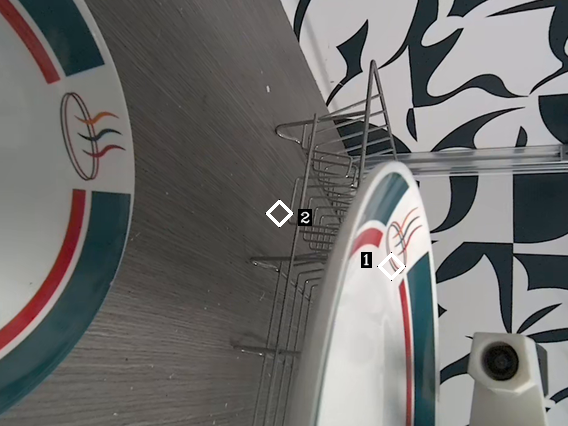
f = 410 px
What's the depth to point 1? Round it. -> ~0.19 m
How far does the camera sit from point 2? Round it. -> ~0.49 m
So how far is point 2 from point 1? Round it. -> ~0.31 m
